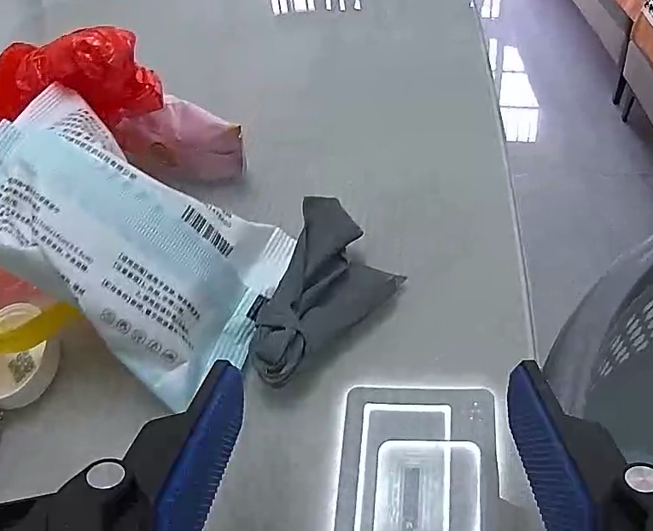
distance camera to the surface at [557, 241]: 111.3 centimeters
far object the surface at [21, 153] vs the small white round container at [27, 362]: the small white round container at [27, 362]
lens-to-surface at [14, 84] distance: 16.4 centimeters
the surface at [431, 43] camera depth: 27.8 centimeters
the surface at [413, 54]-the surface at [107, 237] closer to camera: the surface at [107, 237]
